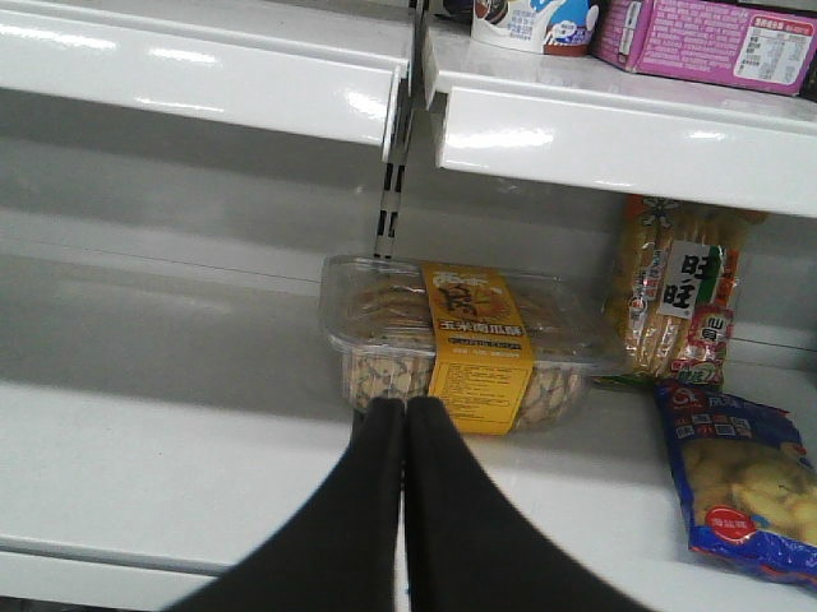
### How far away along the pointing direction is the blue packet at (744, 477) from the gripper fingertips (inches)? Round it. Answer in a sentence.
Counting only the direction the gripper points, the blue packet at (744, 477) is ahead of the jaw tips by 11in.

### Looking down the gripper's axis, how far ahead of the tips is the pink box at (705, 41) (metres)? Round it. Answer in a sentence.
The forward distance from the fingertips along the gripper's axis to the pink box at (705, 41) is 0.22m.

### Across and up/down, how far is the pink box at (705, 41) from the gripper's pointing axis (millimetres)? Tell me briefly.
Move the gripper 142mm to the right and 71mm up.

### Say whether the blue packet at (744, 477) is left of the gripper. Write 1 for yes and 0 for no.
0

